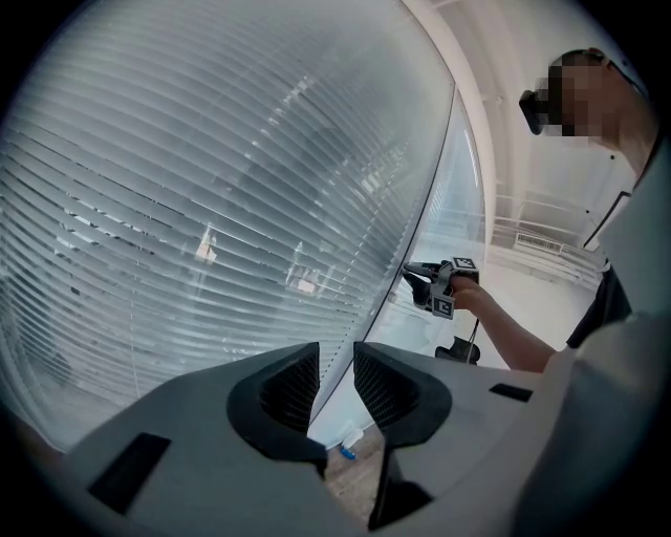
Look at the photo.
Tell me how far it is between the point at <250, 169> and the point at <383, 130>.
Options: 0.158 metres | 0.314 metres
0.314 metres
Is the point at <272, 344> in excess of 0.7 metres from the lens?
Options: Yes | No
No
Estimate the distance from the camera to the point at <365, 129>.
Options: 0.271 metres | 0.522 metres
0.271 metres
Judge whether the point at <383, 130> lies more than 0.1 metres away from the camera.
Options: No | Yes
Yes
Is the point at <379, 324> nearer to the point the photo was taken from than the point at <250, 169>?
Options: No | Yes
No
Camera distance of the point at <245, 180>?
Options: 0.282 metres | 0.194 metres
0.194 metres
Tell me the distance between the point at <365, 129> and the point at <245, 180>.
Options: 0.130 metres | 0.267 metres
0.267 metres
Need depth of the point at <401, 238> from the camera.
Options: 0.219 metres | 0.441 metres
0.441 metres
